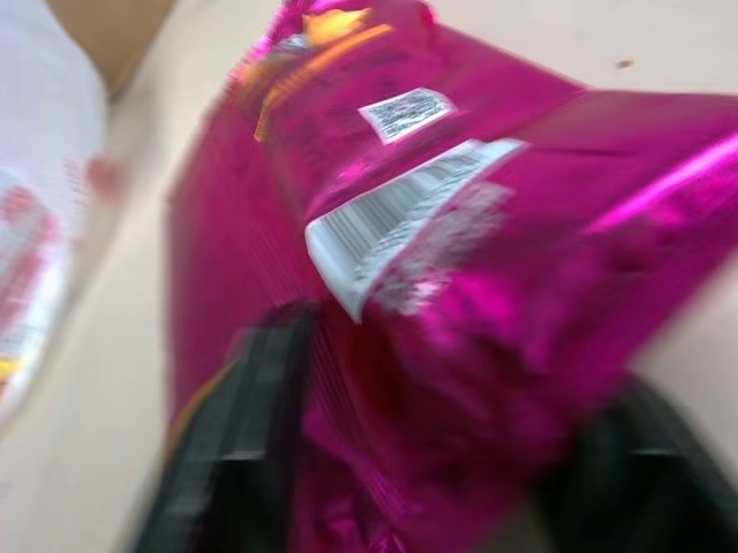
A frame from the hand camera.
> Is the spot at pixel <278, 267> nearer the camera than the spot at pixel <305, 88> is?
yes
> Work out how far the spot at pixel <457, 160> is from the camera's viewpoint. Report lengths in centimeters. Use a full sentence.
From the lens, the spot at pixel <457, 160> is about 9.2 cm away.
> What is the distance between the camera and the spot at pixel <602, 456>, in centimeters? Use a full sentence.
The distance from the camera to the spot at pixel <602, 456> is 6.4 cm.
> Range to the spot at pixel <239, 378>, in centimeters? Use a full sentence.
Looking through the camera, the spot at pixel <239, 378> is about 7.1 cm away.
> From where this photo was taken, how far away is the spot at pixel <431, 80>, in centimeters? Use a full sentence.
The picture puts the spot at pixel <431, 80> at a depth of 12.4 cm.
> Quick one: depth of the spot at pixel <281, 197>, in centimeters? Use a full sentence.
The picture puts the spot at pixel <281, 197> at a depth of 12.1 cm.
